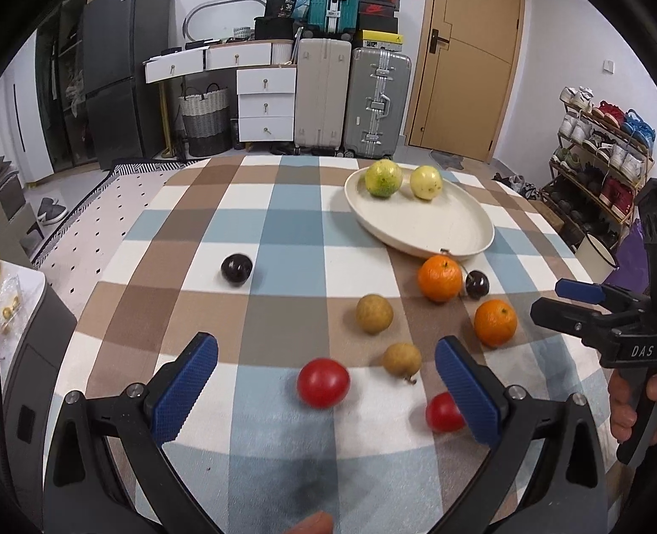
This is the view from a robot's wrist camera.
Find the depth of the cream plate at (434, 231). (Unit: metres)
approx. 0.382 metres
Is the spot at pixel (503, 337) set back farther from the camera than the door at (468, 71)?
no
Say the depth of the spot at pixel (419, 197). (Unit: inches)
approx. 17.9 inches
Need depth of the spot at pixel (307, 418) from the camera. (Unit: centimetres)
approx. 18.9 centimetres
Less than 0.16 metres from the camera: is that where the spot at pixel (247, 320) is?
no
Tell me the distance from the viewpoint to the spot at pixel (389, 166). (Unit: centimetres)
approx. 40.6 centimetres
